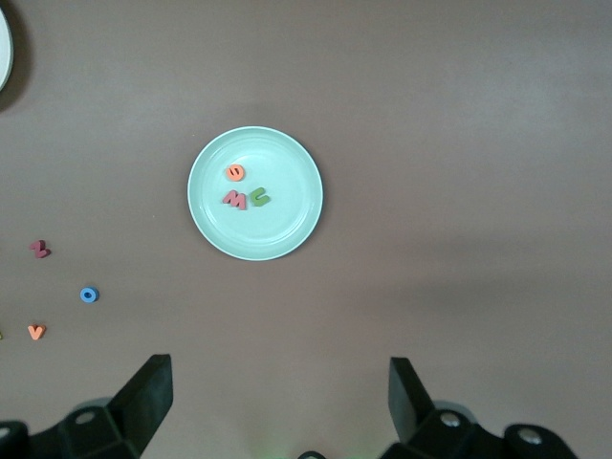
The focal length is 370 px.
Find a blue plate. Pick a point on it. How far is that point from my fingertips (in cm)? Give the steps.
Where the fingertips would meet: at (284, 365), depth ≈ 16.4 cm
Blue plate: at (260, 231), depth ≈ 57.7 cm
Ahead = object depth - fingertip depth = 57.7 - 16.4 = 41.3 cm
Right of the fingertips ≈ -6.3 cm
Down from the fingertips ≈ -5.8 cm
Straight-line distance = sqrt(ahead^2 + right^2 + down^2) = sqrt(41.3^2 + (-6.3)^2 + (-5.8)^2) = 42.2 cm
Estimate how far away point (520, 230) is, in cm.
58.8
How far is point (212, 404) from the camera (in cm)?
64.5
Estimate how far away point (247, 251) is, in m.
0.573
